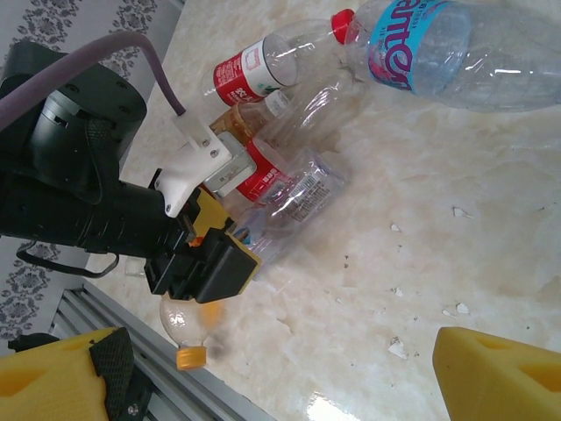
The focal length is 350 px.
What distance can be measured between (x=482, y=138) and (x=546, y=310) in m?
0.132

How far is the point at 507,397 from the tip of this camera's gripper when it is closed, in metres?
0.051

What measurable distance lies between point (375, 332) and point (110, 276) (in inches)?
19.69

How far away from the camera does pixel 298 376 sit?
12.24 inches

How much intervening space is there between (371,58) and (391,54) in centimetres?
2.3

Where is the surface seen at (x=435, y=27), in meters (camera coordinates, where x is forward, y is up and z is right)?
(0.249, 0.136, 0.113)

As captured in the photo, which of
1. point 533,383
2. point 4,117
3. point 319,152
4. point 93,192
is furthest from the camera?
point 319,152

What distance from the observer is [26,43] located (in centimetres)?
17.6

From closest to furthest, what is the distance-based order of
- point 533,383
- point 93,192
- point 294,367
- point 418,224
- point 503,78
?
point 533,383, point 93,192, point 503,78, point 418,224, point 294,367

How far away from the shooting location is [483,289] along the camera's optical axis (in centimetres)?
23.8

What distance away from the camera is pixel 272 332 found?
1.130 feet

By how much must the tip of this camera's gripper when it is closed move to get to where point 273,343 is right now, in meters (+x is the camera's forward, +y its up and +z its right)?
(0.246, -0.092, -0.007)

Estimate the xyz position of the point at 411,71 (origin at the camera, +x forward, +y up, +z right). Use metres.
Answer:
(0.266, 0.111, 0.102)

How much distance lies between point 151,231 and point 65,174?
0.254 feet

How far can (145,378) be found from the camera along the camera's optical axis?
450mm

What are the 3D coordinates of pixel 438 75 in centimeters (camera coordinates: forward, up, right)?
(26.0, 10.5, 12.0)

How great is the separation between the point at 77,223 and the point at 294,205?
0.172 metres

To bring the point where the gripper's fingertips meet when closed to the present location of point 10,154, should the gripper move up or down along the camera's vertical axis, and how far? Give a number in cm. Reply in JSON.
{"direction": "up", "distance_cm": 6.7}

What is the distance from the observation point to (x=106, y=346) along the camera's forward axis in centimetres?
8.2

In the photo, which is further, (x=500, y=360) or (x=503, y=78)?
(x=503, y=78)

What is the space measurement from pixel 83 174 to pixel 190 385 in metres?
0.304

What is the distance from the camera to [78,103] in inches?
6.75

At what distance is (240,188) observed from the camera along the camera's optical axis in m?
0.360

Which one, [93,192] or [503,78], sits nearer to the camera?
[93,192]

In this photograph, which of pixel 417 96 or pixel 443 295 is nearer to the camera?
pixel 443 295

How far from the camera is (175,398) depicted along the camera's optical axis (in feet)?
1.344

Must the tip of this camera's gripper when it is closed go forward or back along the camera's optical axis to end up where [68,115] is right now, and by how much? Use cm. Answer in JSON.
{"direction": "forward", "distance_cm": 8.0}
